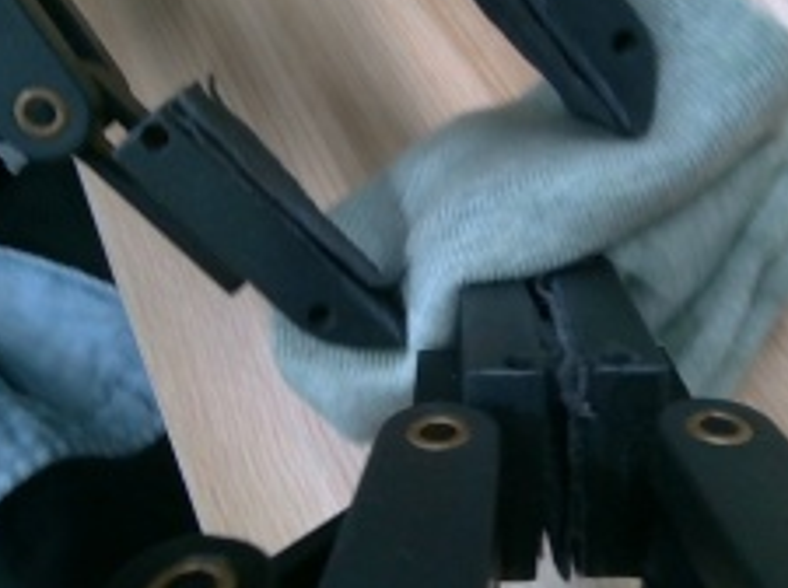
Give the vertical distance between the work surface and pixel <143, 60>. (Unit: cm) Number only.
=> 0.0
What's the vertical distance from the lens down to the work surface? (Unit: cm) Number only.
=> 11.5
